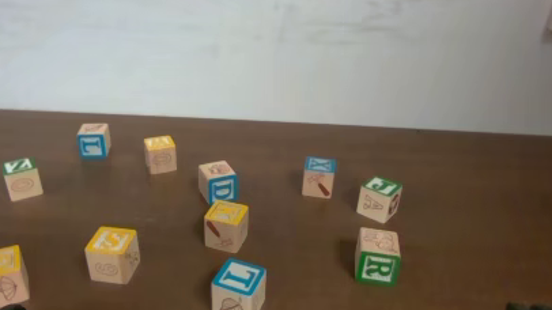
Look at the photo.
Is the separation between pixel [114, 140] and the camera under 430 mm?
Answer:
no
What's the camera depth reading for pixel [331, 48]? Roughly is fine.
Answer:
around 582 mm
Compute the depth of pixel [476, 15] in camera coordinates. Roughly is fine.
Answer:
around 559 mm
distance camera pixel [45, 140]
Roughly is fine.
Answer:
around 543 mm
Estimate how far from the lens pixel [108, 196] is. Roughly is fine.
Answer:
around 438 mm
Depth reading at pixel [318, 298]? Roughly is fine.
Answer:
around 333 mm
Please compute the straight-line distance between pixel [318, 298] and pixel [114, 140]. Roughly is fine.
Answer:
around 348 mm
